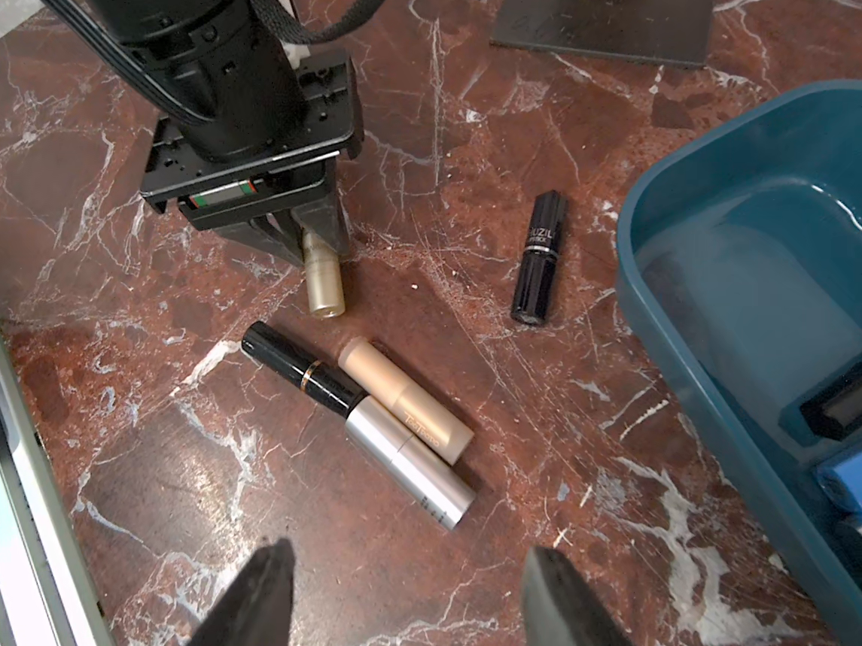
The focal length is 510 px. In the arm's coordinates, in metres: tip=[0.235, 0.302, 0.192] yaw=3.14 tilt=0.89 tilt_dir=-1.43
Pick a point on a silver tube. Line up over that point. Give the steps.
Silver tube: at (373, 428)
Spot straight below the gripper: (468, 540)
Offset right in the image ~ -0.046 m
Offset up in the image ~ 0.049 m
Image right, in the arm's axes = (cos(yaw), sin(yaw)) = (cos(3.14), sin(3.14)) = (-1.000, 0.002)
Image up, in the arm's axes = (-sin(yaw), cos(yaw)) = (-0.002, -1.000)
Move = offset right * image right + offset up * image up = -0.046 * (-1.000, 0.002) + 0.049 * (-0.002, -1.000) = (0.046, -0.049) m
Target = tip + move = (0.235, 0.302) + (0.046, -0.049) = (0.281, 0.253) m
Distance to move = sqrt(0.046**2 + (-0.049)**2) = 0.067 m
Already lined up (within 0.02 m)? 0.067 >= 0.02, so no
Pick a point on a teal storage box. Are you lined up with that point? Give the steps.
Teal storage box: at (839, 217)
Spot straight below the gripper: (468, 540)
Offset right in the image ~ 0.214 m
Offset up in the image ~ 0.154 m
Image right, in the arm's axes = (cos(yaw), sin(yaw)) = (cos(3.14), sin(3.14)) = (-1.000, 0.002)
Image up, in the arm's axes = (-sin(yaw), cos(yaw)) = (-0.002, -1.000)
Move = offset right * image right + offset up * image up = 0.214 * (-1.000, 0.002) + 0.154 * (-0.002, -1.000) = (-0.214, -0.154) m
Target = tip + move = (0.235, 0.302) + (-0.214, -0.154) = (0.021, 0.148) m
Distance to move = sqrt((-0.214)**2 + (-0.154)**2) = 0.264 m
Lined up (within 0.02 m)? 0.264 >= 0.02, so no
